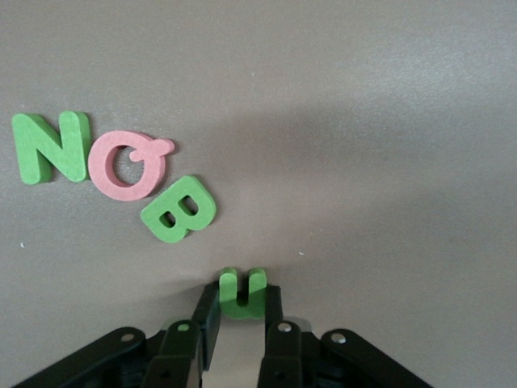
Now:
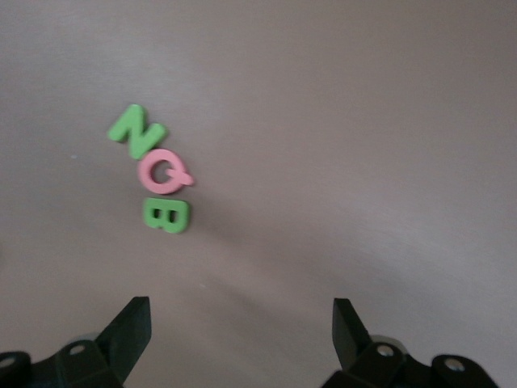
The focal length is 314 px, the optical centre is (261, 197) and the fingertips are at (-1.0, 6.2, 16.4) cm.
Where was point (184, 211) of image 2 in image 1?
[196, 185]
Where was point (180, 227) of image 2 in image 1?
[212, 207]
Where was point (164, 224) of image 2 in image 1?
[190, 223]
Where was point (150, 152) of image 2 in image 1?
[90, 153]
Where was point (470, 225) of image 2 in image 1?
out of view
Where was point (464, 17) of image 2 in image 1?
out of view
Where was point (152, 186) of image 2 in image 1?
[132, 192]
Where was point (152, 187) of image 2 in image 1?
[133, 193]
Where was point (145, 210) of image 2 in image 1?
[154, 227]
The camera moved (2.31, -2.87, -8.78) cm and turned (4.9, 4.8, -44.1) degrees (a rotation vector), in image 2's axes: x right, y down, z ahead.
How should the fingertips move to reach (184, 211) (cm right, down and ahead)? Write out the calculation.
Same point in image 1: (196, 185)
Lens distortion: small
Corrected for the turn = (196, 185) rotated by (-4.9, -4.8, 44.1) degrees = (188, 157)
Parallax in y = 157 - 211 = -54 px
Pixels from centre = 157 - 197 = -40 px
Depth = (focal length × move down - pixels from centre × move ahead) / parallax = (314 × (-2.87) - (-40) × (-8.78)) / (-54) = (-901.18 - 351.2) / (-54) = -1252.38 / (-54) = 23.2 cm
Right of the camera = (x - centre x) × depth / focal length = (184 - 261) × 23.2 / 314 = -5.7 cm
Down from the camera = (y - centre y) × depth / focal length = (211 - 197) × 23.2 / 314 = 1.0 cm
From the fingertips = (right, down, depth) - fingertips = (-5.7, 1.0, 23.2) - (-1.0, 6.2, 16.4) = (-4.7, -5.2, 6.8) cm
Would the fingertips close on that exact spot? no
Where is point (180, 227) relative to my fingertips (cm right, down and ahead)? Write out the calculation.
Same point in image 1: (212, 207)
Lens distortion: small
Corrected for the turn = (212, 207) rotated by (-4.9, -4.8, 44.1) degrees = (184, 184)
Parallax in y = 184 - 227 = -43 px
Pixels from centre = 184 - 197 = -13 px
Depth = (focal length × move down - pixels from centre × move ahead) / parallax = (314 × (-2.87) - (-13) × (-8.78)) / (-43) = (-901.18 - 114.14) / (-43) = -1015.32 / (-43) = 23.6 cm
Right of the camera = (x - centre x) × depth / focal length = (180 - 261) × 23.6 / 314 = -6.1 cm
Down from the camera = (y - centre y) × depth / focal length = (227 - 197) × 23.6 / 314 = 2.3 cm
From the fingertips = (right, down, depth) - fingertips = (-6.1, 2.3, 23.6) - (-1.0, 6.2, 16.4) = (-5.1, -3.9, 7.2) cm
Would the fingertips close on that exact spot? no
